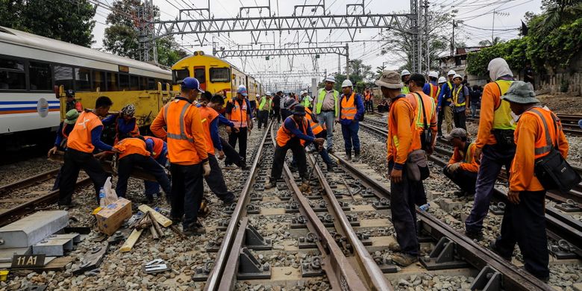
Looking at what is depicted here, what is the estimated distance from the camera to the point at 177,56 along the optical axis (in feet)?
151

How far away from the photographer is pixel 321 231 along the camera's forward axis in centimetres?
404

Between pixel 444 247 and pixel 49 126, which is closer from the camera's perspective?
pixel 444 247

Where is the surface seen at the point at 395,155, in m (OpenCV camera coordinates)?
(1.00, 0.10, 3.75)

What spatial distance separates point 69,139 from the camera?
18.7ft

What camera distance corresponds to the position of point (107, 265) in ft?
12.8

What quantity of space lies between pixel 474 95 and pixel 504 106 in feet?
44.7

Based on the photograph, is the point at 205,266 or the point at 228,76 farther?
the point at 228,76

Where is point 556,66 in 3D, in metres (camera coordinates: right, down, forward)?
(14.75, -4.42, 21.97)

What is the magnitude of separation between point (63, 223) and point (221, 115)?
4.05 m

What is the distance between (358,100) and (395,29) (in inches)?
610

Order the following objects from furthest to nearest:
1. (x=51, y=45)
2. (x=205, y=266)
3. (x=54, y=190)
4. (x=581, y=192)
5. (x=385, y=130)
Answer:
1. (x=385, y=130)
2. (x=51, y=45)
3. (x=54, y=190)
4. (x=581, y=192)
5. (x=205, y=266)

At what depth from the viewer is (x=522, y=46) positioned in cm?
2403

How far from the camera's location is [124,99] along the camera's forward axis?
10312mm

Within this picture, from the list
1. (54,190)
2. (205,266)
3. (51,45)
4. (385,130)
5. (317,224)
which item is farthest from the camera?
(385,130)

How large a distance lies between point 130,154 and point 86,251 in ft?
5.65

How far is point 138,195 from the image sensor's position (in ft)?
21.8

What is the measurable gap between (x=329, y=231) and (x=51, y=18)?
72.5 ft

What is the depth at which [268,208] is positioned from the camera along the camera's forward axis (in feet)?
18.1

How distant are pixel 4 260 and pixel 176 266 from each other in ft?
5.75

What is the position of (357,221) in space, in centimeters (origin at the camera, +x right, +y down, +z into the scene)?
(77, 90, 462)

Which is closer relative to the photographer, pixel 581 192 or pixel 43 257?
pixel 43 257

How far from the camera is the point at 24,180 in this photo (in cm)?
782
